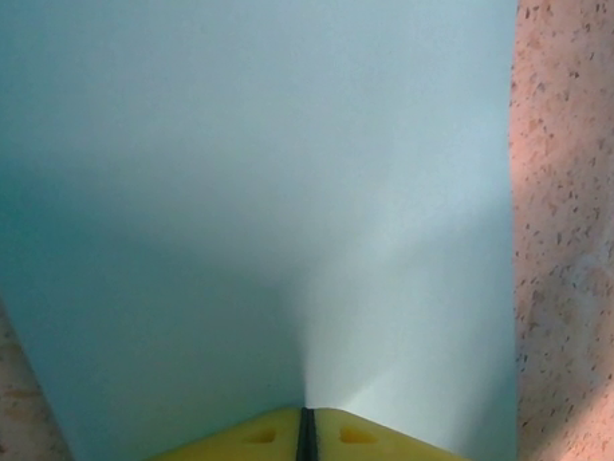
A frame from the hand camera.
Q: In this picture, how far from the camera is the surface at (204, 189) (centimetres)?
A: 7.1 cm
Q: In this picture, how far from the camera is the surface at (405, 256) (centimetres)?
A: 9.9 cm
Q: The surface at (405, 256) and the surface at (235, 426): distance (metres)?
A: 0.044 m
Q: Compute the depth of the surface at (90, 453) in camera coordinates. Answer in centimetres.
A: 7.0 cm
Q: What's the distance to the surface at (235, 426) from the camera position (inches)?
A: 3.2 in
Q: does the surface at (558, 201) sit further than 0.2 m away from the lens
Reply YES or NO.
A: NO
